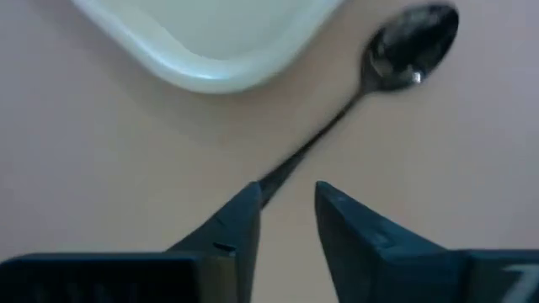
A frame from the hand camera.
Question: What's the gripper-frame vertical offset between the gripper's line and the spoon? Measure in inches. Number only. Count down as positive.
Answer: -2.2

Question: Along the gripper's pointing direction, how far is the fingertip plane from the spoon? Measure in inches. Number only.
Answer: 2.8

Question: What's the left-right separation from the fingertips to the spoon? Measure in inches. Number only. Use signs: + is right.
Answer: 2.7

